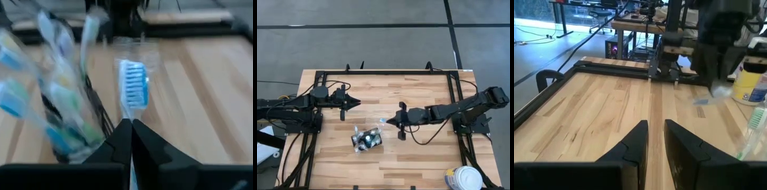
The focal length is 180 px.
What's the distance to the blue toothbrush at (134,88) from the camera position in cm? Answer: 13.6
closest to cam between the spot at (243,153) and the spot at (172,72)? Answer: spot at (243,153)
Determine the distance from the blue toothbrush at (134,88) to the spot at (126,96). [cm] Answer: 0.8
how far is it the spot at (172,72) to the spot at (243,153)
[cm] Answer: 21.4
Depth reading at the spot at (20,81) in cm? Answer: 40.0
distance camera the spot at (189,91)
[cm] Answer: 39.7
